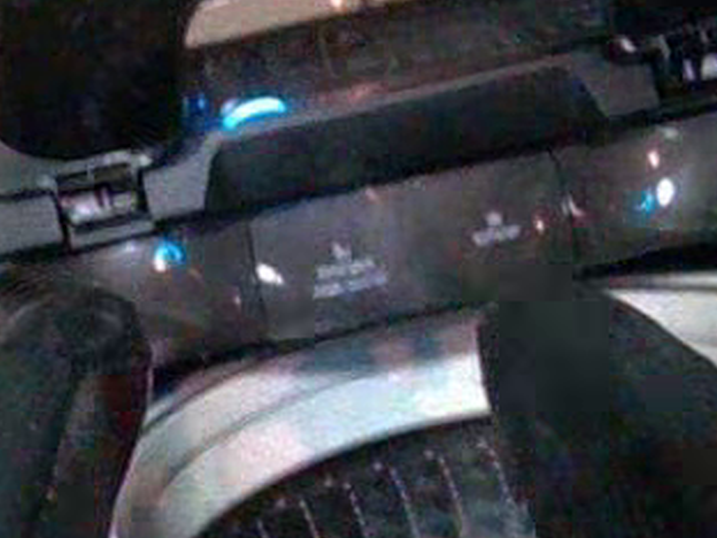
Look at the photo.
Compute the depth of the point at (265, 341) in camera coordinates. Report lengths in inches. Digits only. 22.5
Report the depth value at the point at (532, 79). Report lengths in inches. Digits only. 21.5
How far back from the lens is the point at (550, 424), in inches? Digits only. 3.5
Estimate depth: the point at (630, 334). Report lengths in inches. Digits only. 3.5
Let me know the depth of the point at (651, 474). Report lengths in inches. Digits only. 2.9
How far off is the point at (486, 37) from whoever took this picture, in inches? Digits only. 21.5
